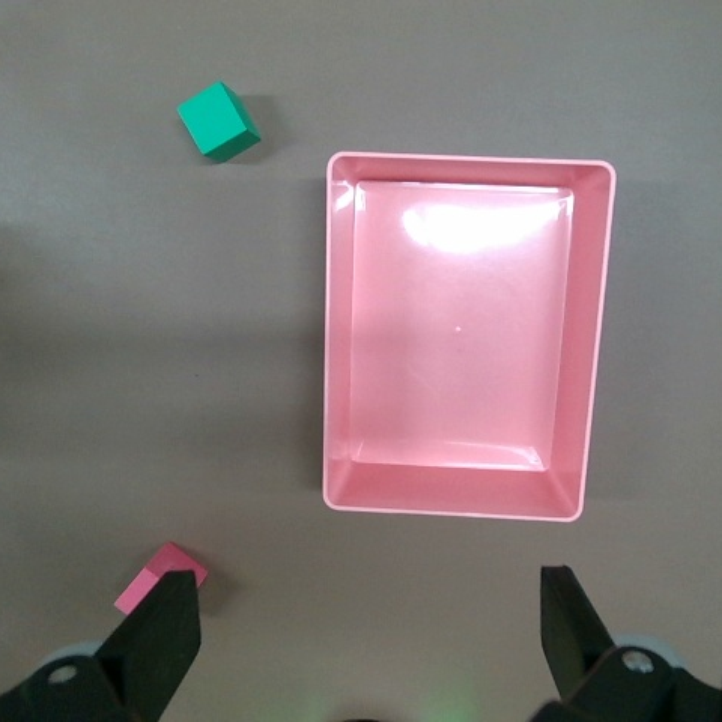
the pink cube located at (172, 558) distance from lens ... 65.3 cm
width of the green cube located at (217, 122) ... 5.7 cm
distance from camera to the green cube located at (217, 122) ... 52.6 cm
